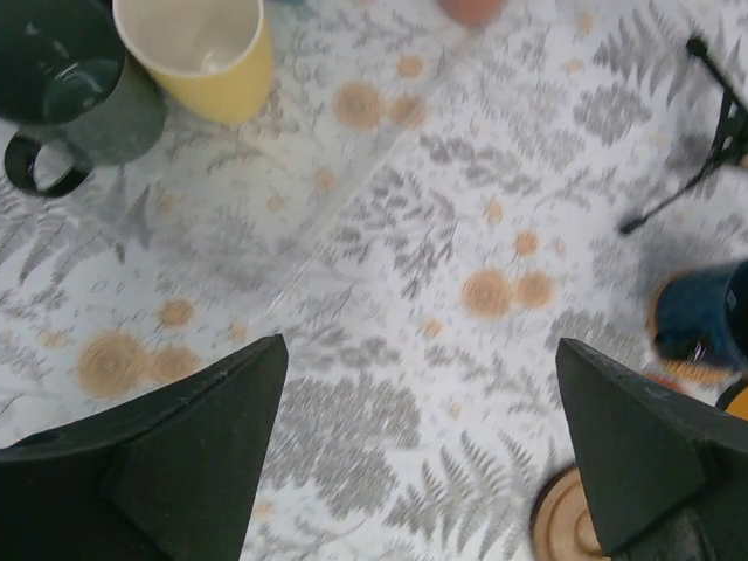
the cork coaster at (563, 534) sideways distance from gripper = 10.9 centimeters right
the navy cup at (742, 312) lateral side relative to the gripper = right
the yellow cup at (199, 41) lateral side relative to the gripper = left
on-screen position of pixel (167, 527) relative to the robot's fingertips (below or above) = below
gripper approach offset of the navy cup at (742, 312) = 17.1 centimeters
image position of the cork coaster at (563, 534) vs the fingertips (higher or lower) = lower
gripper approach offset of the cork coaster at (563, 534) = 2.0 centimeters
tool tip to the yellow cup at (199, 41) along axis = 28.2 centimeters
